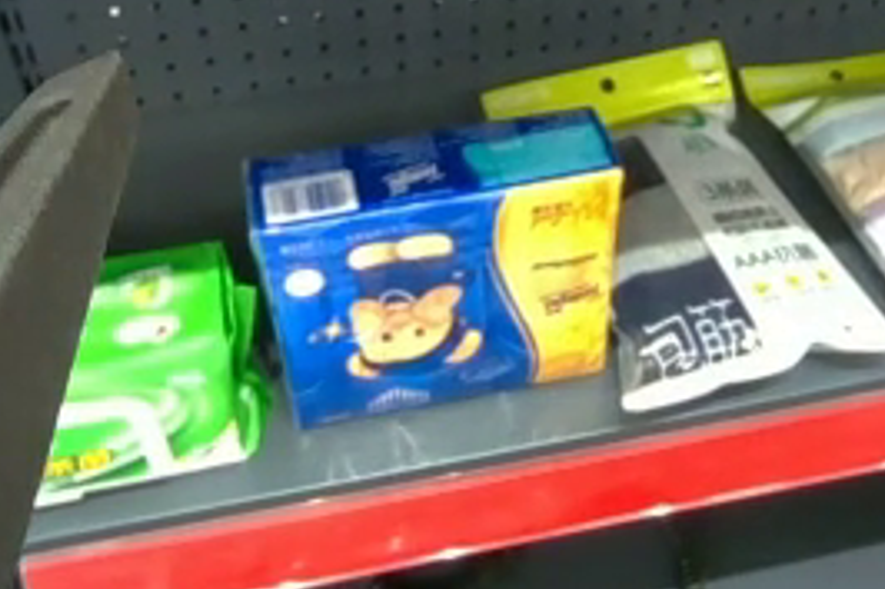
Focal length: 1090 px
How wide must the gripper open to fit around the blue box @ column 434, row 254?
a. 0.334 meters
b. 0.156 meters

b.

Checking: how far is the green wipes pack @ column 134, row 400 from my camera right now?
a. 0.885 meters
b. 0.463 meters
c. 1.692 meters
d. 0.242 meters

b.

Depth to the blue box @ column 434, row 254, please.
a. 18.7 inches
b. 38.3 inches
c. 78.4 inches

a.

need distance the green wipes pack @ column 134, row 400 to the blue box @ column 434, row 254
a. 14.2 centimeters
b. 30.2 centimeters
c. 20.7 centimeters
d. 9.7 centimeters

a.

